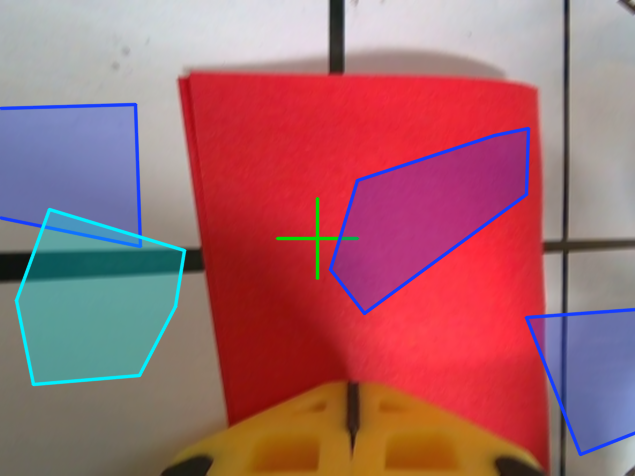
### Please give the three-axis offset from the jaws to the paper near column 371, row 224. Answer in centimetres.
Looks like 0.4 cm to the right, 3.4 cm up and 1.5 cm forward.

